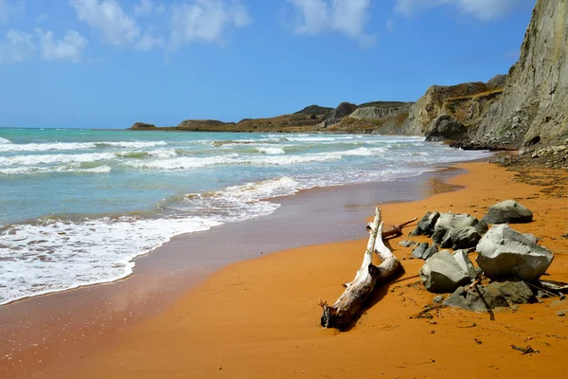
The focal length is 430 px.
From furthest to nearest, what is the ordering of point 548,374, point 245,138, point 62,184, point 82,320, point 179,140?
point 245,138
point 179,140
point 62,184
point 82,320
point 548,374

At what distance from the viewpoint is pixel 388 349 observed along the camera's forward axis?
3365 millimetres

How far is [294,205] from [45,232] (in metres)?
5.76

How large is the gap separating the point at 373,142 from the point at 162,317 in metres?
50.4

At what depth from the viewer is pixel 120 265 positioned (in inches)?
240

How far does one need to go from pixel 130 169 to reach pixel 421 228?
16.5 meters

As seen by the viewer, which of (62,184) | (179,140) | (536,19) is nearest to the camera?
(62,184)

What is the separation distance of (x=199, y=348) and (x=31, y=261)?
386 centimetres

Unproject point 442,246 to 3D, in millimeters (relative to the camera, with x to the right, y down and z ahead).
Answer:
(2166, 782, 5883)

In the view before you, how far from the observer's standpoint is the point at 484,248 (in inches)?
163

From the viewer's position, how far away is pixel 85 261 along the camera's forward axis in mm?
6270

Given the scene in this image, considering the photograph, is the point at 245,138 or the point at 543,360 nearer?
the point at 543,360

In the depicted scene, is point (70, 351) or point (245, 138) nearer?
point (70, 351)

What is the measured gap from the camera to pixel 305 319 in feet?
13.6

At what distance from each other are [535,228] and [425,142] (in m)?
47.0

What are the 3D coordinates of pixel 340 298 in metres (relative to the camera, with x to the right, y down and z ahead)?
(0.54, 1.05, 4.12)

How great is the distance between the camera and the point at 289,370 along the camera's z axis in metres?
3.21

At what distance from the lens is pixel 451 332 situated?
11.4ft

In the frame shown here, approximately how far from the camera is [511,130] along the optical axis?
3197 centimetres

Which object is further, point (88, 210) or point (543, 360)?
point (88, 210)

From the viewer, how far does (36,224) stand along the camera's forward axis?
848 cm

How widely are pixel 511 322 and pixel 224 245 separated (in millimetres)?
4697

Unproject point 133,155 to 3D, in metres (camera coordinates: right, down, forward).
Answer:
(-9.95, -2.21, 28.38)
